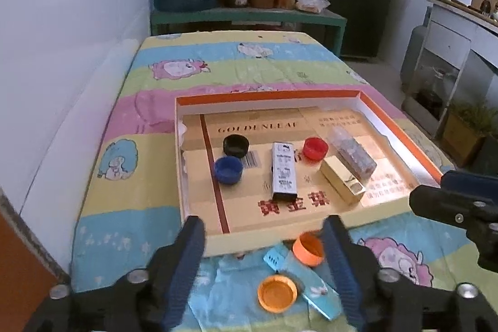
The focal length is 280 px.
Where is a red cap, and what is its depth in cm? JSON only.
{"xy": [315, 149], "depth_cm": 34.6}
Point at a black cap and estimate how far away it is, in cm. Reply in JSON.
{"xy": [236, 146], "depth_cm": 32.4}
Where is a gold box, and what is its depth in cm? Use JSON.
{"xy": [344, 180], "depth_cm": 29.3}
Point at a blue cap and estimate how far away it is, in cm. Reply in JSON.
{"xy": [229, 170], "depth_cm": 30.0}
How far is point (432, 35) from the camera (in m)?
1.265
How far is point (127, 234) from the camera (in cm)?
23.1
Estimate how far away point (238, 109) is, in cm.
40.5
